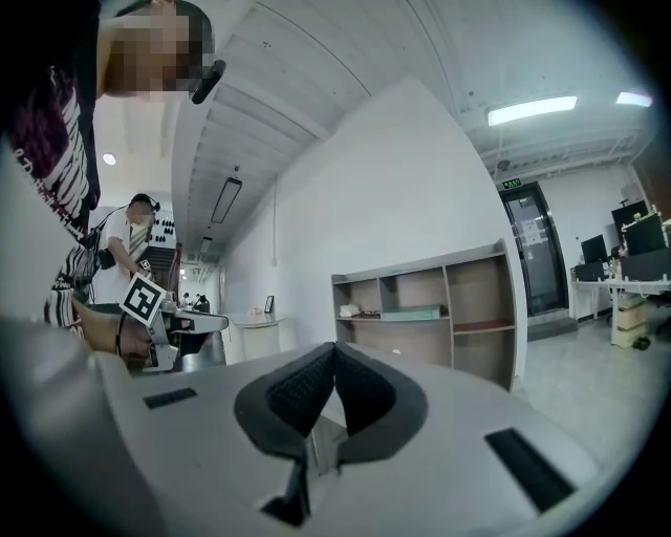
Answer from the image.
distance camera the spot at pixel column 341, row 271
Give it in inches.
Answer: 42.7
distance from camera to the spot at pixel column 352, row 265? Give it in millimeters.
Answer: 1021
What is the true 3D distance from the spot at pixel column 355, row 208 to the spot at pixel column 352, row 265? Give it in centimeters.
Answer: 39.6
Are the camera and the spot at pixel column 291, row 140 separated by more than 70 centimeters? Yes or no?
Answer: Yes
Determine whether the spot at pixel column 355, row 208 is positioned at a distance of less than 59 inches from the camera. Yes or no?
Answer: Yes
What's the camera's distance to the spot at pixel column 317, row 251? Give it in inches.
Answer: 49.8
